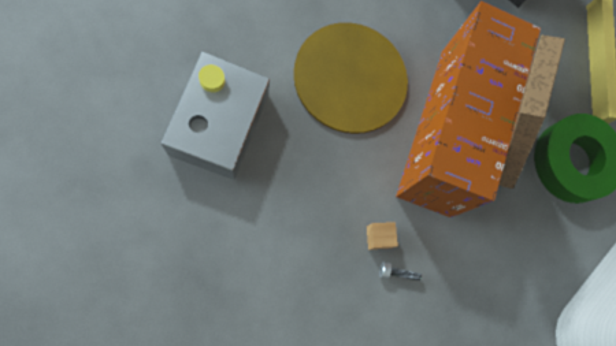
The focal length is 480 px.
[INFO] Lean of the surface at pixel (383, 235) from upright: 90°
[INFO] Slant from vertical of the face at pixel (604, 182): 89°
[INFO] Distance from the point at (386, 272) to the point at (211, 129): 5.9 inches
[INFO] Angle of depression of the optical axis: 75°
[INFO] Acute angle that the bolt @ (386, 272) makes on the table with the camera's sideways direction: 12°
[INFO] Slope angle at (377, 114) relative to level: 0°
